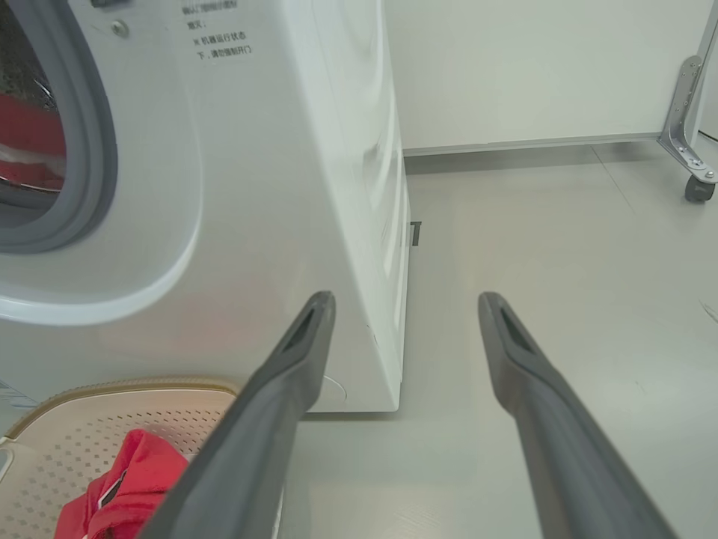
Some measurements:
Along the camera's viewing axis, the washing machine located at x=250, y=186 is 230mm out.
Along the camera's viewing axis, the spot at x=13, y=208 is 331mm out.
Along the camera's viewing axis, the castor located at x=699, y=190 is 594mm out.
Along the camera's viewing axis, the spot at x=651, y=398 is 372mm out.
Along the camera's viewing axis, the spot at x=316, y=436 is 428mm out.
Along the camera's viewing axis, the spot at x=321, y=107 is 216mm out.
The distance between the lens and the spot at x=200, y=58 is 187mm.
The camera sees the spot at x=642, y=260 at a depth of 533mm.
